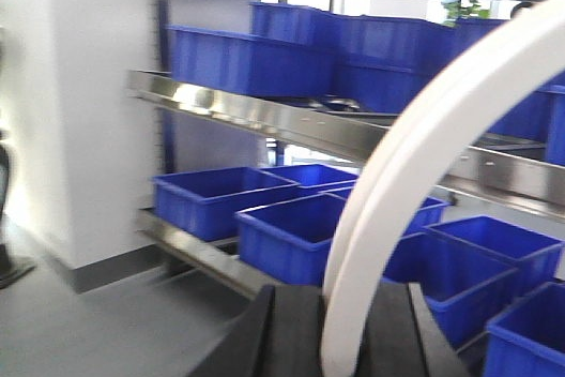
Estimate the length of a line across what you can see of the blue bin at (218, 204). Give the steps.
Real size ≈ 54.3 cm
Endpoints: (155, 210), (296, 197)
Size in pixels = √((296 - 155)² + (210 - 197)²) = 142 px
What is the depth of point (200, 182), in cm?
224.2
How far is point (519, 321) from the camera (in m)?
1.38
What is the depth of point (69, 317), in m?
2.13
